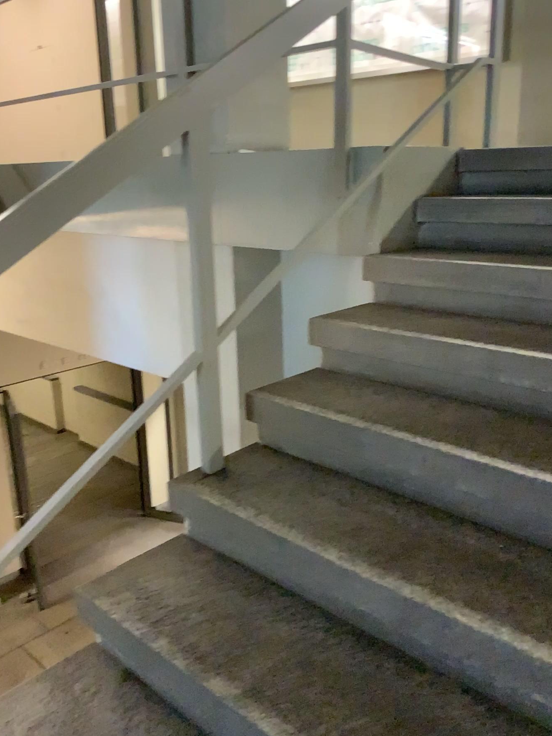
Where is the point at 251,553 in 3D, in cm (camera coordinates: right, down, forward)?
(-6, 42, 152)

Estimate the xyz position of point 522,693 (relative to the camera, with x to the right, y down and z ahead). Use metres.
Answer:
(0.41, 0.54, 1.11)

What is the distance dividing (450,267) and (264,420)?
71 centimetres

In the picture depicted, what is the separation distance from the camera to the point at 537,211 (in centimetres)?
211

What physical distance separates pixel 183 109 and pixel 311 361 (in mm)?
1690

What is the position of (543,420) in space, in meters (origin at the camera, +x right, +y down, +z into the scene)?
(0.63, 0.12, 1.56)

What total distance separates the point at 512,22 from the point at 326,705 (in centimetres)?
236

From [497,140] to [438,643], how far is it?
1979mm

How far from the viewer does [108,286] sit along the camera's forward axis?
12.9ft

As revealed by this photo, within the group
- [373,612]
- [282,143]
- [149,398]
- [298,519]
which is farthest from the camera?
[282,143]

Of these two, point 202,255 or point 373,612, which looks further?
point 202,255

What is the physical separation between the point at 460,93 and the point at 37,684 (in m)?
2.33

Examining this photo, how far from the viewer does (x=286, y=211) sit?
2.43 metres

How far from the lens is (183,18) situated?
2563 millimetres

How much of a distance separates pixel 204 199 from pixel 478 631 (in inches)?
43.2

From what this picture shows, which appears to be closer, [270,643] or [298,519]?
[270,643]

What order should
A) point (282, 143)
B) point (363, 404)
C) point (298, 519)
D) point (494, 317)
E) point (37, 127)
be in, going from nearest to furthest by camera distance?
point (298, 519) < point (363, 404) < point (494, 317) < point (282, 143) < point (37, 127)

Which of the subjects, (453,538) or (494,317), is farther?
(494,317)

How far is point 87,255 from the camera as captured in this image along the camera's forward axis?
12.9ft

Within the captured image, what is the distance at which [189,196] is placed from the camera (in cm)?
157

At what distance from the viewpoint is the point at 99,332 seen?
404 centimetres

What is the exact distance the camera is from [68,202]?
4.22 ft

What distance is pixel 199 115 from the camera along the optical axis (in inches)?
58.4
